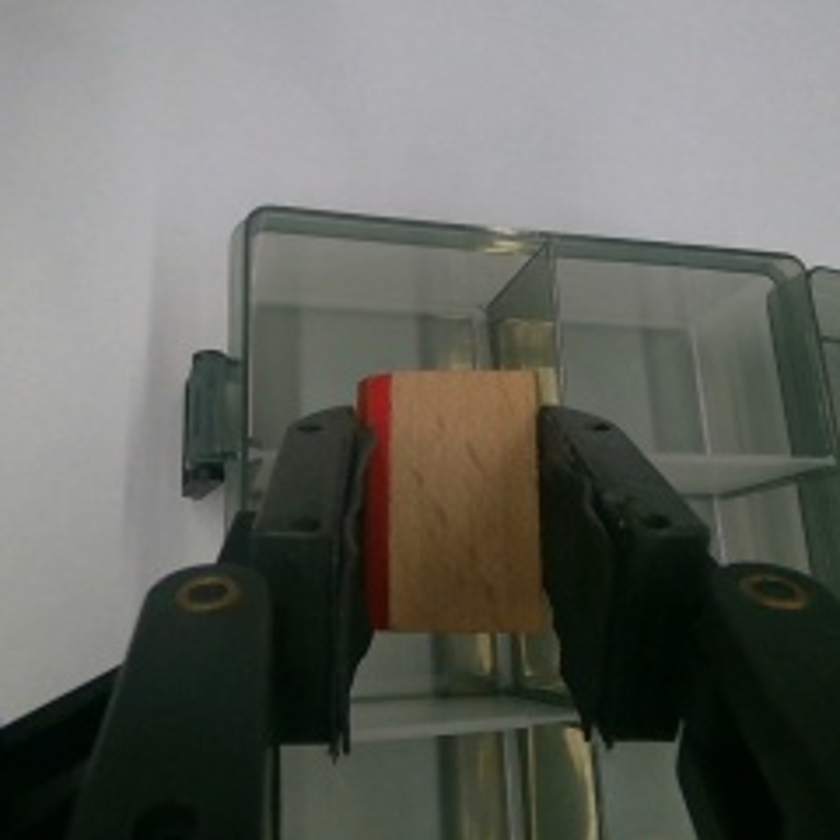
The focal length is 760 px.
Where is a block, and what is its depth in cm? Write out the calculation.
Position in the image: (467, 498)
Edges: (449, 371), (456, 630)
Apparent size = √((456 − 449)² + (630 − 371)²) = 259 px
Physical size ≈ 2.9 cm
Distance = focal length × physical size ÷ apparent size = 760 × 2.9 ÷ 259 = 8.5 cm
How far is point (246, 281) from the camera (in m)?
0.144
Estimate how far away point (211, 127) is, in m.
0.196
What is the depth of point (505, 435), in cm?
8.7
